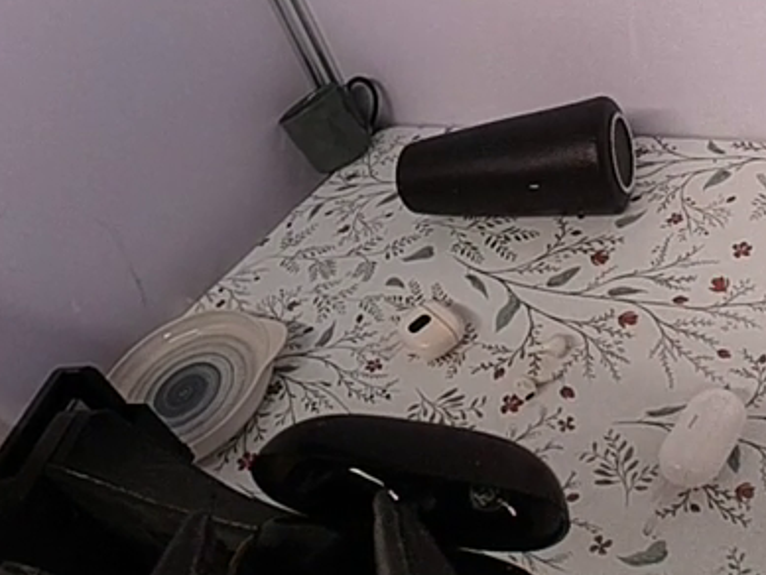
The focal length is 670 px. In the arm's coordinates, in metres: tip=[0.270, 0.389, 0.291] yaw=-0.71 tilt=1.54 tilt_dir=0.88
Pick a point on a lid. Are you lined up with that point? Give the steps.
Lid: at (416, 477)
Where the gripper would land, going straight down: (335, 571)
Offset right in the image ~ 0.019 m
Offset up in the image ~ 0.007 m
Image right, in the arm's axes = (cos(yaw), sin(yaw)) = (cos(-0.71), sin(-0.71)) = (0.758, -0.652)
Image up, in the arm's axes = (-sin(yaw), cos(yaw)) = (0.652, 0.758)
Move = offset right * image right + offset up * image up = 0.019 * (0.758, -0.652) + 0.007 * (0.652, 0.758) = (0.019, -0.007) m
Target = tip + move = (0.270, 0.389) + (0.019, -0.007) = (0.289, 0.382) m
Length of the move = sqrt(0.019**2 + (-0.007)**2) = 0.02025 m
Lined up (within 0.02 m)? 0.02025 >= 0.02, so no
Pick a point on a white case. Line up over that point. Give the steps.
White case: at (702, 438)
Where the gripper would land, going straight down: (335, 571)
Offset right in the image ~ 0.125 m
Offset up in the image ~ 0.152 m
Image right, in the arm's axes = (cos(yaw), sin(yaw)) = (cos(-0.71), sin(-0.71)) = (0.758, -0.652)
Image up, in the arm's axes = (-sin(yaw), cos(yaw)) = (0.652, 0.758)
Move = offset right * image right + offset up * image up = 0.125 * (0.758, -0.652) + 0.152 * (0.652, 0.758) = (0.194, 0.034) m
Target = tip + move = (0.270, 0.389) + (0.194, 0.034) = (0.464, 0.423) m
Length of the move = sqrt(0.194**2 + 0.034**2) = 0.197 m
Lined up already (within 0.02 m)? 0.197 >= 0.02, so no
